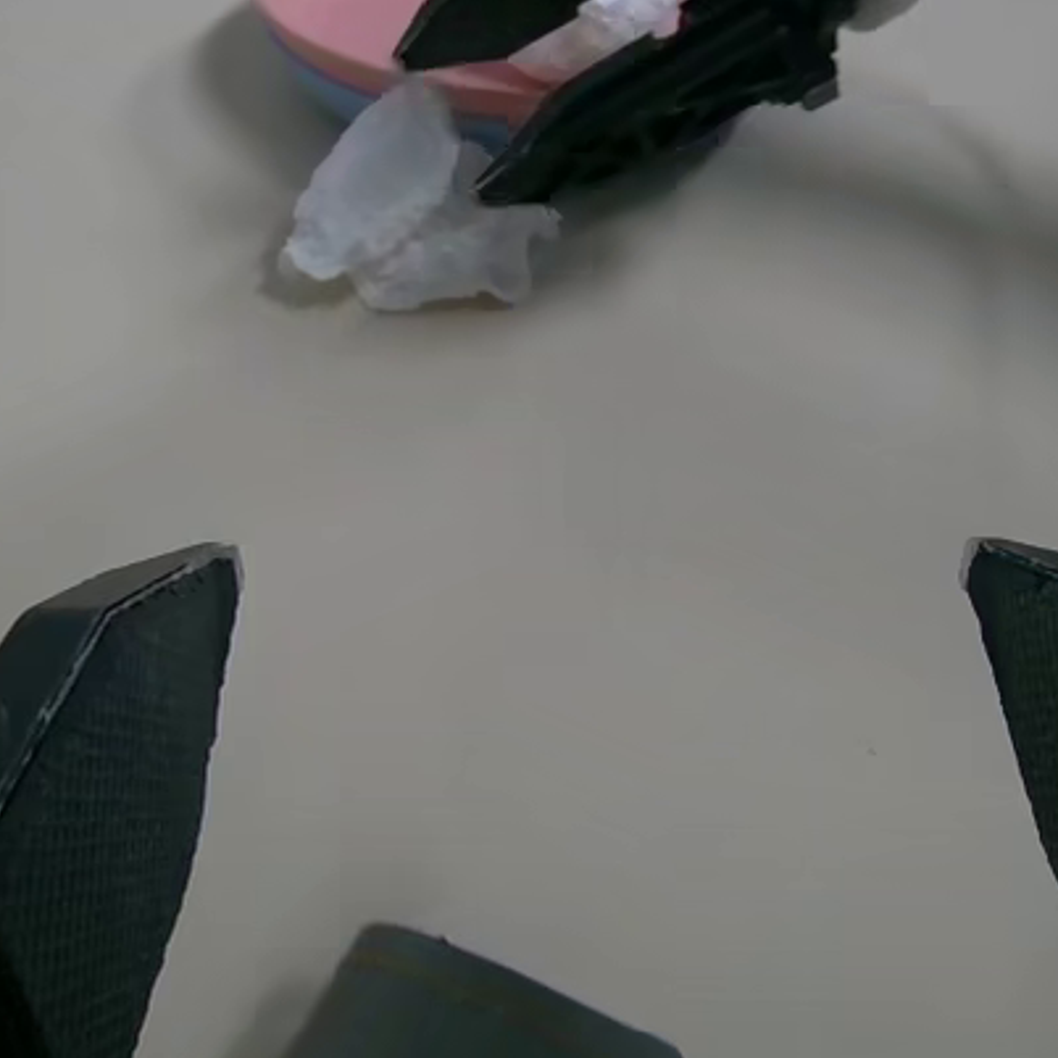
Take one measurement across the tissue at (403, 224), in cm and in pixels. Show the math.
True span ≈ 5.5 cm
Endpoints: (333, 154), (474, 295)
Span in pixels = √((474 − 333)² + (295 − 154)²) = 199 px
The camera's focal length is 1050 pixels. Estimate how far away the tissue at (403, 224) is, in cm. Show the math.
Depth = focal length × true span ÷ span in pixels = 1050 × 5.5 ÷ 199 = 29.0 cm
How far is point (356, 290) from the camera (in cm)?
28.8
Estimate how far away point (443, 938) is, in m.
0.162
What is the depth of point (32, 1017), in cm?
6.1
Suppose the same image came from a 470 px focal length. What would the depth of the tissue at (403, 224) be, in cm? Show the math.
Depth = focal length × true span ÷ span in pixels = 470 × 5.5 ÷ 199 = 13.0 cm
